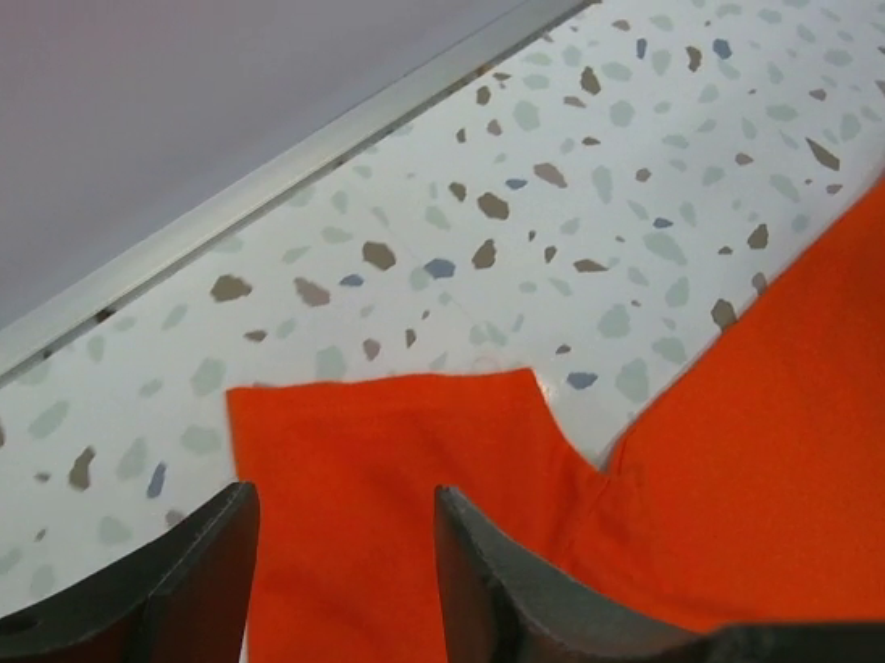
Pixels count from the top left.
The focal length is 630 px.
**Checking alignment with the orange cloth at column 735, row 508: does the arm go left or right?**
right

